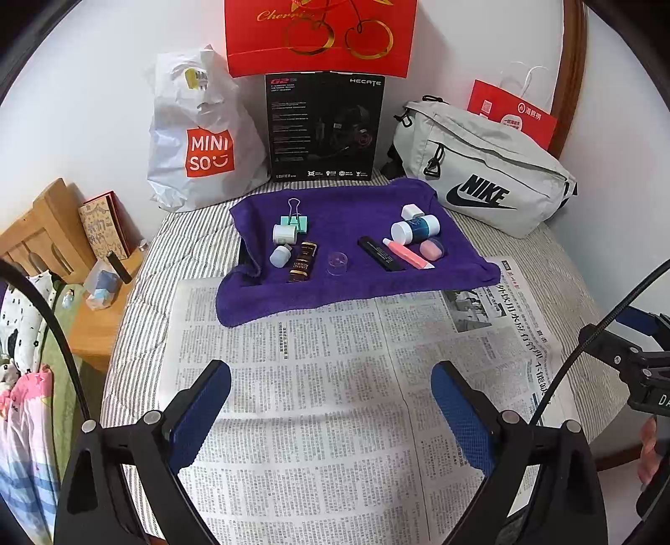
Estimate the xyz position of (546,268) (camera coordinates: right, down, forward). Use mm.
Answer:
(434, -45, 382)

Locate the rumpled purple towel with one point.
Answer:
[356,210]

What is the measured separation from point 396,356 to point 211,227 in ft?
1.19

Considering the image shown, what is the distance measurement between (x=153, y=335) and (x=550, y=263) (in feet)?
2.37

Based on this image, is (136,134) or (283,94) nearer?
(283,94)

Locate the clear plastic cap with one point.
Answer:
(337,263)

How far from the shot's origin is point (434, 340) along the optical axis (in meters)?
0.29

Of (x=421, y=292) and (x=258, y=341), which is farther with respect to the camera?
(x=421, y=292)

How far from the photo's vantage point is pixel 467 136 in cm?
36.2

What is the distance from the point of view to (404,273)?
304 mm

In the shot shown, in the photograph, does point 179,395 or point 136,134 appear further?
point 136,134

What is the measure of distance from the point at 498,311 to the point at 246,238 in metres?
0.37

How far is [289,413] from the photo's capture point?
0.761ft

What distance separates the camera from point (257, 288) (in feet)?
0.93

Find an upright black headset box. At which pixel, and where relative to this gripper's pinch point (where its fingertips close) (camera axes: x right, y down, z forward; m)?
(325, 126), offset (-0.011, -0.338, 0.273)

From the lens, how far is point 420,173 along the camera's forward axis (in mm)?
431

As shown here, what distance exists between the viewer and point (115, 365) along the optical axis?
9.58 inches

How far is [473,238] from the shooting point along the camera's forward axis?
414 millimetres

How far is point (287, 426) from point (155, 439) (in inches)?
7.26

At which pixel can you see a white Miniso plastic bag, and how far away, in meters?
[201, 138], 0.321 meters

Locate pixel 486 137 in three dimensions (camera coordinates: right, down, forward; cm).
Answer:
(29.4, -29.0, 35.6)
